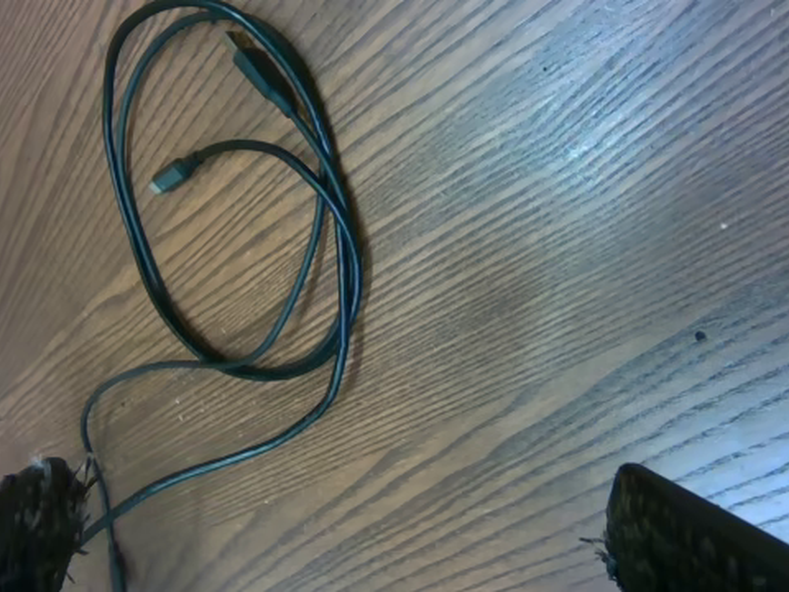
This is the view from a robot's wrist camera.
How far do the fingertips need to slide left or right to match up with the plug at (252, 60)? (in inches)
1.8 in to the left
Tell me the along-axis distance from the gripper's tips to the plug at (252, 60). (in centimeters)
around 18.8 cm
